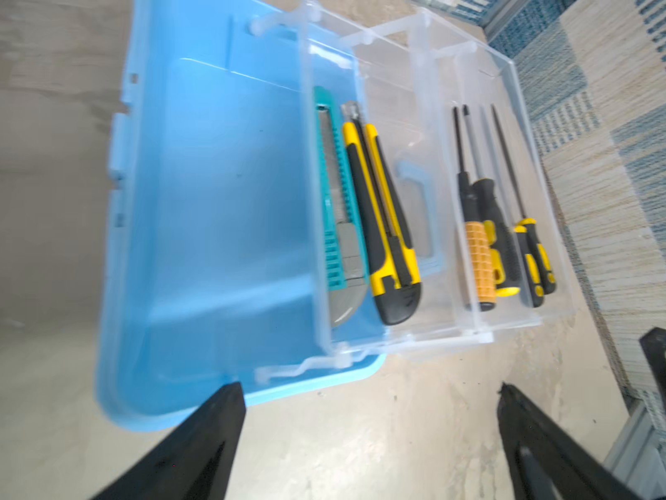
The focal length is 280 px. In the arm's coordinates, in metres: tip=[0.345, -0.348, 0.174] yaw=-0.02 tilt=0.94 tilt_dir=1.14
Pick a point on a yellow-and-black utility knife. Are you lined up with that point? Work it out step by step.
Yellow-and-black utility knife: at (383, 225)
Going straight down, the gripper lands at: (297, 384)
Gap right in the image ≈ 0.046 m
Gap up in the image ≈ 0.095 m
Image right, in the arm's axes = (cos(yaw), sin(yaw)) = (cos(-0.02), sin(-0.02)) = (1.000, -0.020)
Image up, in the arm's axes = (-sin(yaw), cos(yaw)) = (0.020, 1.000)
Move = gap right × image right + gap up × image up = 0.046 × (1.000, -0.020) + 0.095 × (0.020, 1.000) = (0.048, 0.094) m
New position = tip + move = (0.345, -0.348) + (0.048, 0.094) = (0.393, -0.254) m
Length of the move = √(0.048² + 0.094²) = 0.106 m
Lined up (within 0.02 m)? 0.106 ≥ 0.02, so no
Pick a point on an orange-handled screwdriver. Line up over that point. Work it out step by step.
Orange-handled screwdriver: at (480, 259)
Going straight down, the gripper lands at: (297, 384)
Gap right in the image ≈ 0.098 m
Gap up in the image ≈ 0.069 m
Image right, in the arm's axes = (cos(yaw), sin(yaw)) = (cos(-0.02), sin(-0.02)) = (1.000, -0.020)
Image up, in the arm's axes = (-sin(yaw), cos(yaw)) = (0.020, 1.000)
Move = gap right × image right + gap up × image up = 0.098 × (1.000, -0.020) + 0.069 × (0.020, 1.000) = (0.099, 0.067) m
New position = tip + move = (0.345, -0.348) + (0.099, 0.067) = (0.444, -0.281) m
Length of the move = √(0.099² + 0.067²) = 0.120 m
Lined up before moving (within 0.02 m)? 0.120 ≥ 0.02, so no
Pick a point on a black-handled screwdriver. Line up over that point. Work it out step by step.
Black-handled screwdriver: at (497, 225)
Going straight down, the gripper lands at: (297, 384)
Gap right in the image ≈ 0.118 m
Gap up in the image ≈ 0.095 m
Image right, in the arm's axes = (cos(yaw), sin(yaw)) = (cos(-0.02), sin(-0.02)) = (1.000, -0.020)
Image up, in the arm's axes = (-sin(yaw), cos(yaw)) = (0.020, 1.000)
Move = gap right × image right + gap up × image up = 0.118 × (1.000, -0.020) + 0.095 × (0.020, 1.000) = (0.120, 0.093) m
New position = tip + move = (0.345, -0.348) + (0.120, 0.093) = (0.465, -0.255) m
Length of the move = √(0.120² + 0.093²) = 0.152 m
Lined up before moving (within 0.02 m)? 0.152 ≥ 0.02, so no
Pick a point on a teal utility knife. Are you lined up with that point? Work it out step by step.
Teal utility knife: at (337, 207)
Going straight down, the gripper lands at: (297, 384)
Gap right in the image ≈ 0.013 m
Gap up in the image ≈ 0.102 m
Image right, in the arm's axes = (cos(yaw), sin(yaw)) = (cos(-0.02), sin(-0.02)) = (1.000, -0.020)
Image up, in the arm's axes = (-sin(yaw), cos(yaw)) = (0.020, 1.000)
Move = gap right × image right + gap up × image up = 0.013 × (1.000, -0.020) + 0.102 × (0.020, 1.000) = (0.015, 0.102) m
New position = tip + move = (0.345, -0.348) + (0.015, 0.102) = (0.360, -0.246) m
Length of the move = √(0.015² + 0.102²) = 0.103 m
Lined up (within 0.02 m)? 0.103 ≥ 0.02, so no
